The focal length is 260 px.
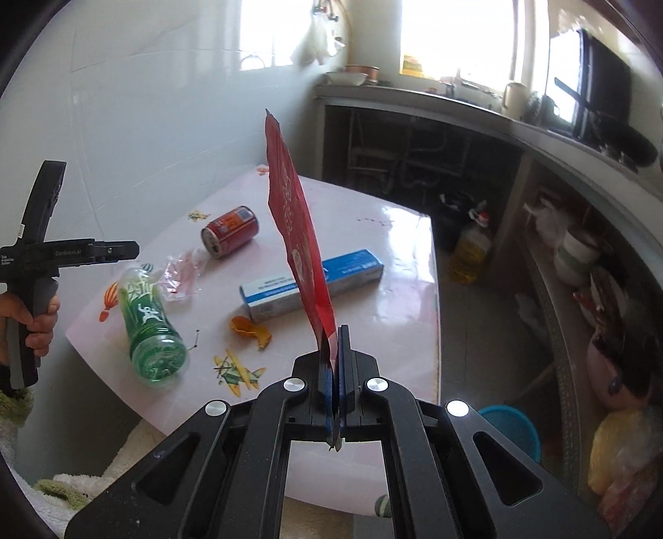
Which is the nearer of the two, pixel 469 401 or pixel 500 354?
pixel 469 401

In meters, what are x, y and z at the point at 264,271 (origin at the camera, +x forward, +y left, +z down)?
(0.394, 0.119, -0.002)

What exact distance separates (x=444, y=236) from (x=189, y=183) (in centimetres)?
117.6

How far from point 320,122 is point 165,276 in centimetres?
111.0

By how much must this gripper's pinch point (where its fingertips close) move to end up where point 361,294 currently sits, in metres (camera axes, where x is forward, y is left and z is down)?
(0.240, -0.031, -0.006)

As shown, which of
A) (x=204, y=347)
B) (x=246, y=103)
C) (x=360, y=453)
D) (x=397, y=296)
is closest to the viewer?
(x=360, y=453)

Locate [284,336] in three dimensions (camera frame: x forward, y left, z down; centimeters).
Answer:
(30.4, 6.8, 7.9)

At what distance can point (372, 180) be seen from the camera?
1.676 metres

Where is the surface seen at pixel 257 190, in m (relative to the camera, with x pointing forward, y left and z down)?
(0.632, 0.218, -0.221)

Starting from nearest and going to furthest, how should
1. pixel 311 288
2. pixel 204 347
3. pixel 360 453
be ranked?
pixel 311 288
pixel 360 453
pixel 204 347

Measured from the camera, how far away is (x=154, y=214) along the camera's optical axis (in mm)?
459

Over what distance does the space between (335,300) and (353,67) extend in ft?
4.662

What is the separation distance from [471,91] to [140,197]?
1.720m

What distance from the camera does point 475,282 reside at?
1.129m

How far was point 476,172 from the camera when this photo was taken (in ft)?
4.092

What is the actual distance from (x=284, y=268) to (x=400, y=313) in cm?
19.2

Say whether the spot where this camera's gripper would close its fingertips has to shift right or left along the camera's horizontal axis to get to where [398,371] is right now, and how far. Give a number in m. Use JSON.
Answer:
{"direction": "right", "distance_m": 0.067}

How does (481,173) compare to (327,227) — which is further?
(481,173)

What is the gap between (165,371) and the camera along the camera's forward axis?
20.5 centimetres

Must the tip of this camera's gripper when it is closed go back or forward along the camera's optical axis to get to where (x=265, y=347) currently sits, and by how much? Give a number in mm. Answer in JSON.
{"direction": "forward", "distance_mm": 160}

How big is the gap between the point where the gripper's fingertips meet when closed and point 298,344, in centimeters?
18.3

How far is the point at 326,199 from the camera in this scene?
60.5cm

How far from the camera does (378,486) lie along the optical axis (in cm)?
17.3

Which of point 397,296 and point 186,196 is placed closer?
point 397,296

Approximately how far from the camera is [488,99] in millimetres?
1096

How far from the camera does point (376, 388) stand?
2.95 inches

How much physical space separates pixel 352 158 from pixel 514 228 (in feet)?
3.779
